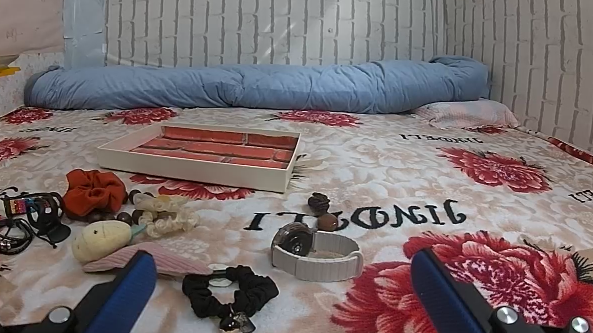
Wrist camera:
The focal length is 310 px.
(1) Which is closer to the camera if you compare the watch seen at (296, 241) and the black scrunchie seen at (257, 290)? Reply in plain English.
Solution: The closer one is the black scrunchie.
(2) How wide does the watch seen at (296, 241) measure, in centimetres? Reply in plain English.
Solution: 8.2 cm or so.
